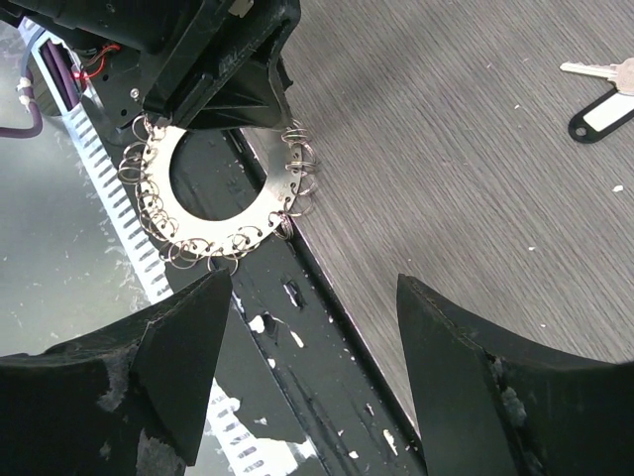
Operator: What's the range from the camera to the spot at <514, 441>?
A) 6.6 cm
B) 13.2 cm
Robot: A)
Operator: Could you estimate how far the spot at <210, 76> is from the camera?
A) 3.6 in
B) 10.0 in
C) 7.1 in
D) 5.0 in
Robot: C)
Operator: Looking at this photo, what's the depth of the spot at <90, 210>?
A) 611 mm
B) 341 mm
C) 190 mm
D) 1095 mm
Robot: B)
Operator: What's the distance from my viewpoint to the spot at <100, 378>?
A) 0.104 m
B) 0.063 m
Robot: B)
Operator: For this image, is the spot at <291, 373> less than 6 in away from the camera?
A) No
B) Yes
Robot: A)
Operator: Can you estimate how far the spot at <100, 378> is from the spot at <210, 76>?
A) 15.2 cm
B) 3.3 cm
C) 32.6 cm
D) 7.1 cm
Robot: A)
